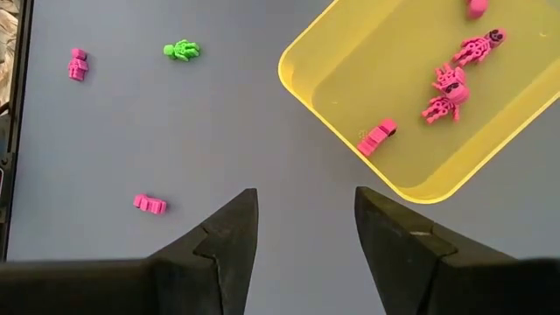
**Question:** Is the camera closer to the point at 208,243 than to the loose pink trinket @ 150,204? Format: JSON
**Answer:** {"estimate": true}

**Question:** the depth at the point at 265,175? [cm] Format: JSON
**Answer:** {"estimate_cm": 24.2}

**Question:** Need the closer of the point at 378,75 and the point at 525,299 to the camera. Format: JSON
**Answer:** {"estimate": "point at 525,299"}

